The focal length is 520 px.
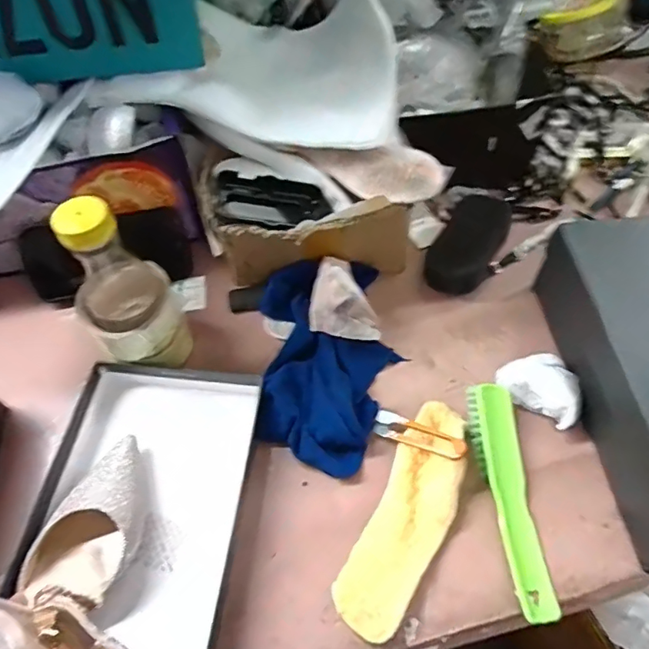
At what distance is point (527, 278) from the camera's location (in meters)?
0.58

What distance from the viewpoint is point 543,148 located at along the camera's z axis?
65.0 cm

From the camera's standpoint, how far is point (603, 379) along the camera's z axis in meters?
0.46

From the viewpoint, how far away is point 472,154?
2.016 ft

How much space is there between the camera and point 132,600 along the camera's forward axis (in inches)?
16.45

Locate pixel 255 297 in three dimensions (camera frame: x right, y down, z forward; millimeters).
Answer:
(-74, -29, 565)

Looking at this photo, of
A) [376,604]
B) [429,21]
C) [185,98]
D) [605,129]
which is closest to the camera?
[376,604]

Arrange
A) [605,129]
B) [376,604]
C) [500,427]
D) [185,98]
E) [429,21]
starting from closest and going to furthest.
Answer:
[376,604], [500,427], [185,98], [429,21], [605,129]

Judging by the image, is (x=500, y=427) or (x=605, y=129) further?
(x=605, y=129)

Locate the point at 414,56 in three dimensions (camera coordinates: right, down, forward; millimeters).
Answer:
(101, -298, 584)

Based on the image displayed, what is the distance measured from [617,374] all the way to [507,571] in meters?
0.19

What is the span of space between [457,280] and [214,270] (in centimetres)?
26.7

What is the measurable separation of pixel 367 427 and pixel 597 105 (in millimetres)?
560

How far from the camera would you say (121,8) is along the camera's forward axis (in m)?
0.49

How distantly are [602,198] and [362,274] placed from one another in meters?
0.32

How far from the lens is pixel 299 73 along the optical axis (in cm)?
59.6

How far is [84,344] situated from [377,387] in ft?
1.10

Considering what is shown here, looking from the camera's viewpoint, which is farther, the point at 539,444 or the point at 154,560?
the point at 539,444

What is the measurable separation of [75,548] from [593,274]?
0.49 metres

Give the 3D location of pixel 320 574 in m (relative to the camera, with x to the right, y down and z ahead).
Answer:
(-0.003, 0.204, 0.428)

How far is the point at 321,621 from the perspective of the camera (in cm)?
41.1

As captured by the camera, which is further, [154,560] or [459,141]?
[459,141]

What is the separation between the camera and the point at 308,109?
0.55m
